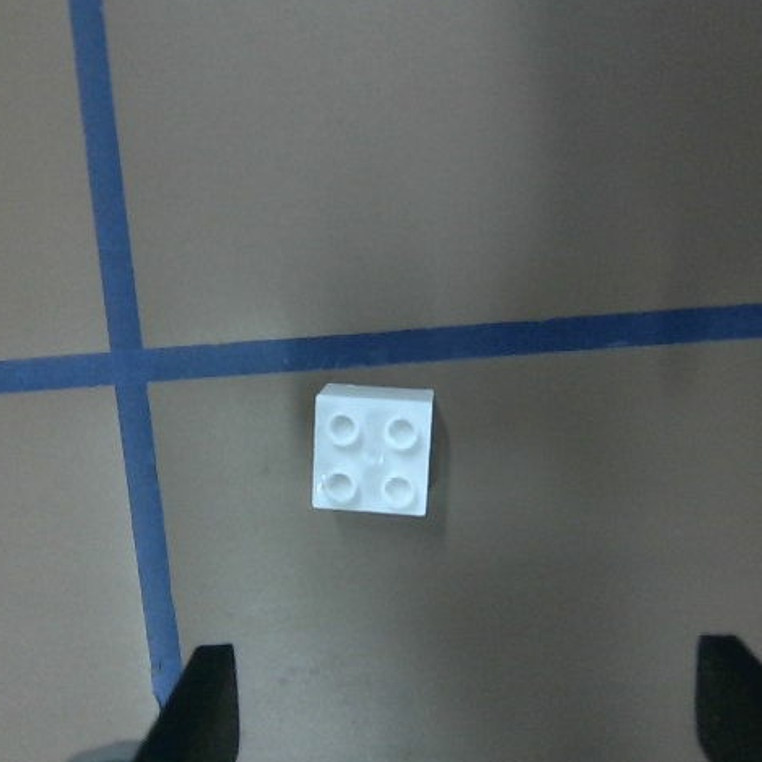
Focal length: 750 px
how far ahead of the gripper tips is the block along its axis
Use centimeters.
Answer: 4.8cm
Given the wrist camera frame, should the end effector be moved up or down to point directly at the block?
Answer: Up
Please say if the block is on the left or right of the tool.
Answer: Left
